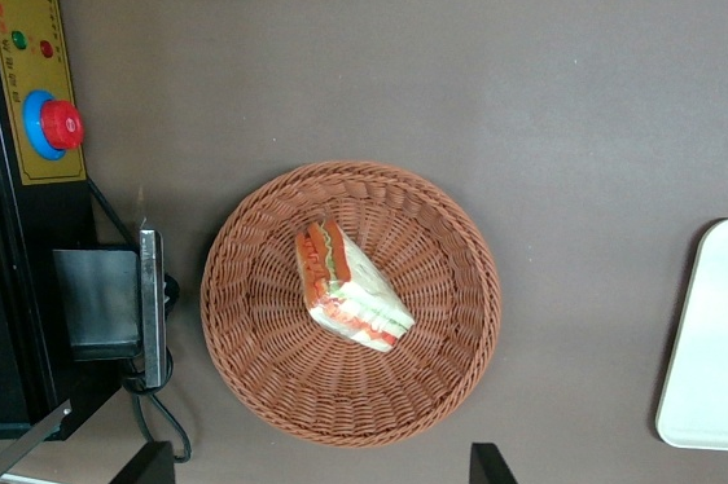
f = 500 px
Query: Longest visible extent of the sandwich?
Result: 14.6 cm
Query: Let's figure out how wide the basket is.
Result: 29.4 cm
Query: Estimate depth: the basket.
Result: 52.3 cm
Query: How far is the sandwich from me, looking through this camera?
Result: 40.4 cm
